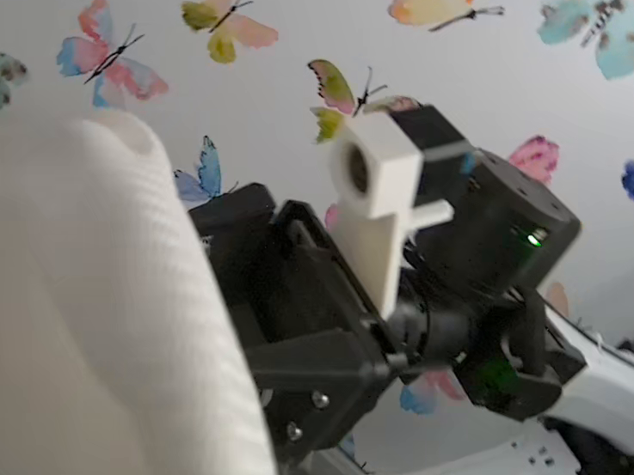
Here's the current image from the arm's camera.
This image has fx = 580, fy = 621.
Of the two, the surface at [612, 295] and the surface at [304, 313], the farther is the surface at [612, 295].
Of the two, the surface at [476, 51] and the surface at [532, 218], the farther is the surface at [476, 51].
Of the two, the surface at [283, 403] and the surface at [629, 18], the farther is the surface at [629, 18].
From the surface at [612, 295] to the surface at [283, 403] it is 63.6 cm.
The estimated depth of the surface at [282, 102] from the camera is 69.5 cm.
